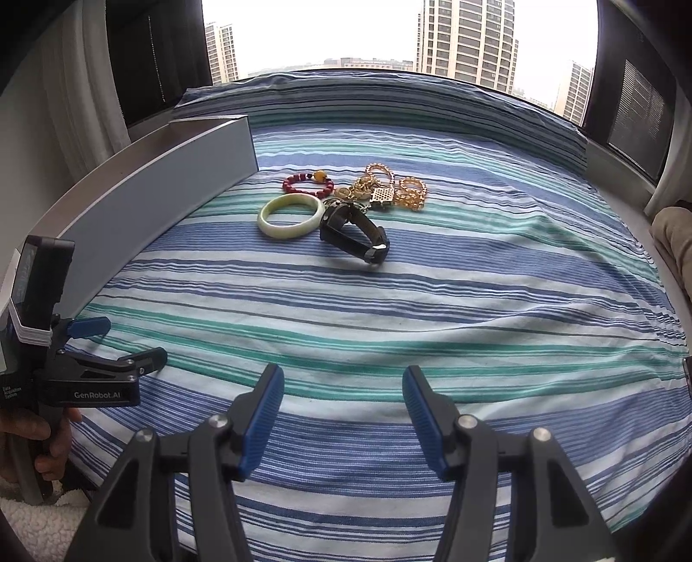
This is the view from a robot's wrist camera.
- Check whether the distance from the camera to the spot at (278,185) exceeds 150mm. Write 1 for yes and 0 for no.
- 1
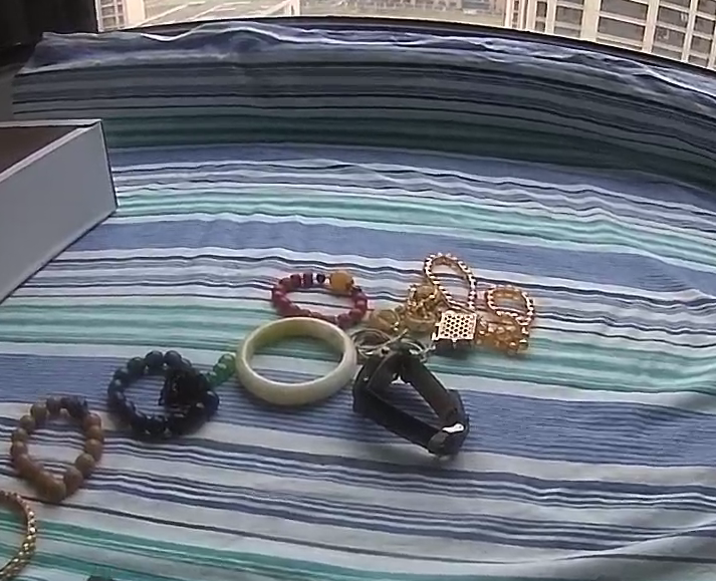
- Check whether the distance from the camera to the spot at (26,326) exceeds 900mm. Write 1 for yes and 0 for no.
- 0
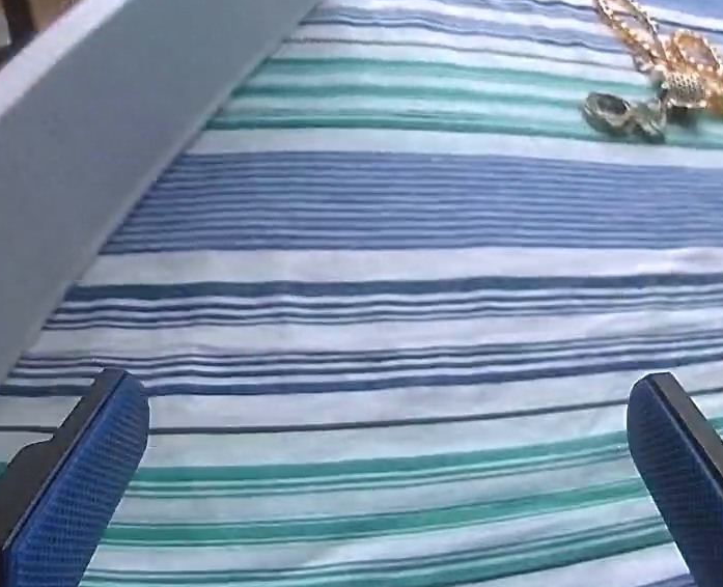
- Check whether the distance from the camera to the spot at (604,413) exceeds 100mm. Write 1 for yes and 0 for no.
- 1
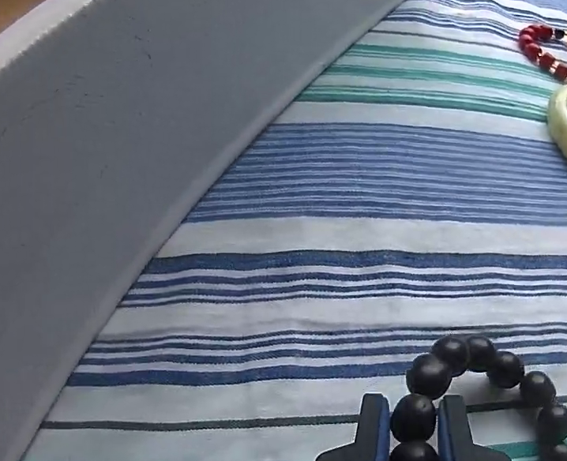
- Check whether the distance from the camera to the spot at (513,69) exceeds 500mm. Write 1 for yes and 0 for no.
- 0
